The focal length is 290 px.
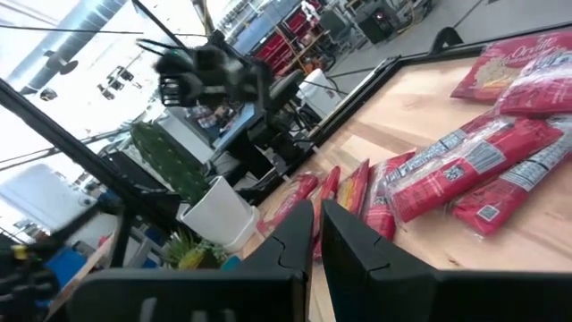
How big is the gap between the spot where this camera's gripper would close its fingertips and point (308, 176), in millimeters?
512

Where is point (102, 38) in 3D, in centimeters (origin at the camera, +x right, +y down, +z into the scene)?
(-258.4, -171.9, 393.5)

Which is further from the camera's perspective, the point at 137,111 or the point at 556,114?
the point at 137,111

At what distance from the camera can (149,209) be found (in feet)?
2.354

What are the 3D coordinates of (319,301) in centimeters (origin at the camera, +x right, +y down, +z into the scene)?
(3.6, 16.6, 34.2)

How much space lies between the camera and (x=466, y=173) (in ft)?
0.895

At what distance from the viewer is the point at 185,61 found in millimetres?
541

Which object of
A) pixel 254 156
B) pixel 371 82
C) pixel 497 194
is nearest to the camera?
pixel 497 194

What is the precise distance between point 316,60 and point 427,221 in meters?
4.642

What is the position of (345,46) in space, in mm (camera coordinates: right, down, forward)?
(914, -1892, 4674)

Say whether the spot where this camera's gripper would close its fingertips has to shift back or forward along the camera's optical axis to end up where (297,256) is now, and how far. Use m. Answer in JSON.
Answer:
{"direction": "back", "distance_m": 0.045}

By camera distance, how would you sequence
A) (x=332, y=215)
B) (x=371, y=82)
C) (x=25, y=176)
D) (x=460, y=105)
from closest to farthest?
(x=332, y=215)
(x=460, y=105)
(x=371, y=82)
(x=25, y=176)

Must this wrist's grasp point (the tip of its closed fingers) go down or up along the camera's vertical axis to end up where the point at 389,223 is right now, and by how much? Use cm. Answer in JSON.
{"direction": "down", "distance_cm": 5.0}

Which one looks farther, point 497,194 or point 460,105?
point 460,105

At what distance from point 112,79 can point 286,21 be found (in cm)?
267.8

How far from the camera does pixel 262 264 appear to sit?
0.199ft

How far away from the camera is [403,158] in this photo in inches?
15.34

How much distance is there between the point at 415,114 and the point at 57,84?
4.861 m

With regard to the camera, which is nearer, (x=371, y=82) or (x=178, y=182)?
(x=178, y=182)

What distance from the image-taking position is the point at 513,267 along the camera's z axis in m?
0.214

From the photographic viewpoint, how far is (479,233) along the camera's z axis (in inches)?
9.88

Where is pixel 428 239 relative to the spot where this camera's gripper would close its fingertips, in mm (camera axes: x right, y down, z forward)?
(128, 58, 175)

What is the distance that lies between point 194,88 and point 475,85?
0.468m

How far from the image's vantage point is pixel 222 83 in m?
0.577

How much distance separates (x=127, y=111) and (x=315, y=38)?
3.066m

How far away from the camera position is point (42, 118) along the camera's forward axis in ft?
2.204

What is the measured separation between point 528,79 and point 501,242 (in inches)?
7.06
